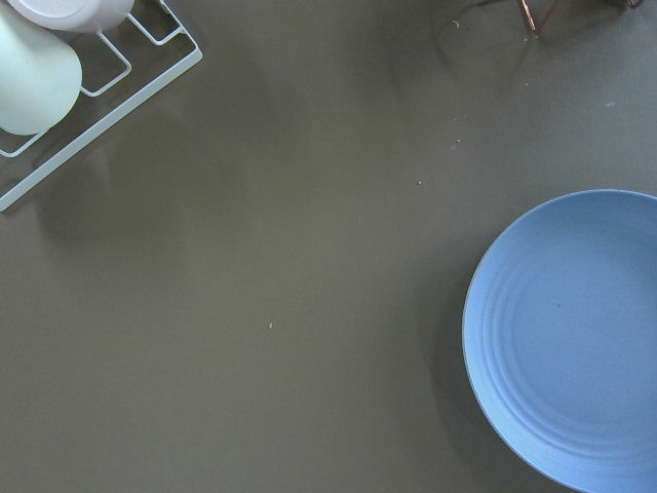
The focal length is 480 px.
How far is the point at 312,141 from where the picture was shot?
16.13 inches

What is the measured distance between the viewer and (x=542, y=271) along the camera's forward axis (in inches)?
15.03

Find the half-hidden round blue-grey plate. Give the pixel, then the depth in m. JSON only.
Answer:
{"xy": [575, 339], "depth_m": 0.375}

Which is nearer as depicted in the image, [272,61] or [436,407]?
[436,407]

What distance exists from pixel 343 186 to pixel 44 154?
0.264 metres

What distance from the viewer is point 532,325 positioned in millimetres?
378

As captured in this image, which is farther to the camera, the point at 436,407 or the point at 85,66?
the point at 85,66

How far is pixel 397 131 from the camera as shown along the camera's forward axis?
407 millimetres

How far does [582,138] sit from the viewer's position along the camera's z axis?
0.400 metres

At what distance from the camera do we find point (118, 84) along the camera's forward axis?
1.386 ft

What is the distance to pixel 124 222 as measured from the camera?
0.408 metres

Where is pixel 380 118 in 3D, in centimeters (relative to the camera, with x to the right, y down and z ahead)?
(4.4, -11.2, 41.0)

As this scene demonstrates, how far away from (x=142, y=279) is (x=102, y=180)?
0.313ft

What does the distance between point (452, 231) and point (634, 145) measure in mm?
171

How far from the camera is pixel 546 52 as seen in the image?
41.1 cm

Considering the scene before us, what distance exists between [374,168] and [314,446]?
0.231 m

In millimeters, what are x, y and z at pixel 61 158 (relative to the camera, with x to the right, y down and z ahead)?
(-232, -78, 413)

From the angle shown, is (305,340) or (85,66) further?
(85,66)
